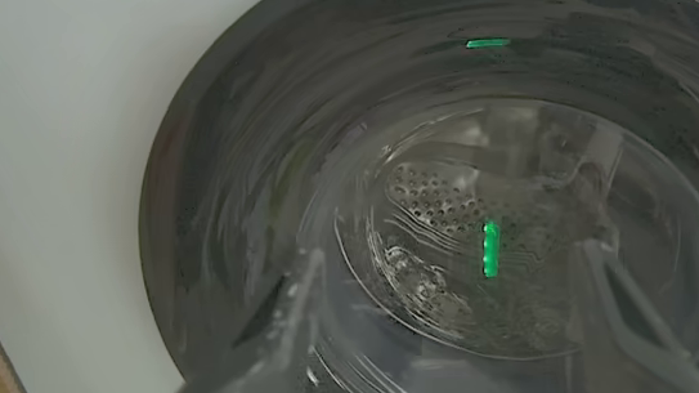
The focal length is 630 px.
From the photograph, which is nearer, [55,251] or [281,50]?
[281,50]

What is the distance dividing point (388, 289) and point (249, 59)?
0.232 m

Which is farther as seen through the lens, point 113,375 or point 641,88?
point 113,375

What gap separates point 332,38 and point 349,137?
74 mm

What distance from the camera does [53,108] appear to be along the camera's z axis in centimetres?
51.0

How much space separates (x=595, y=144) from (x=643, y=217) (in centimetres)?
6.4

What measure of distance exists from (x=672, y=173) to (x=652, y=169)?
0.015m

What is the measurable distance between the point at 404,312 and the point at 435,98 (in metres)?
0.219

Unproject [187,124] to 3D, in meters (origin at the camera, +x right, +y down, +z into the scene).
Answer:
(-0.102, -0.047, 0.434)

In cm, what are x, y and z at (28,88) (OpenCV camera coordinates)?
(-23.2, -7.9, 51.0)

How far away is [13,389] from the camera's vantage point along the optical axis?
477 mm

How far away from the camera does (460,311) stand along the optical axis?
21.09 inches

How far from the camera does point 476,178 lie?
475 millimetres

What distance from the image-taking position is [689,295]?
0.419 metres

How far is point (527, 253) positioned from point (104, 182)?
334 mm

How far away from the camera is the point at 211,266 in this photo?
0.484 meters

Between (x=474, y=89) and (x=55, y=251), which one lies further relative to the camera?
(x=55, y=251)

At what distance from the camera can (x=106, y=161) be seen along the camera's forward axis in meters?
0.517

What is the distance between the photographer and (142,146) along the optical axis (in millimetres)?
499

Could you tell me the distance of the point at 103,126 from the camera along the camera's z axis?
50.3 centimetres

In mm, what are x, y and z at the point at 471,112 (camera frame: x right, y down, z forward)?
(86, -59, 437)
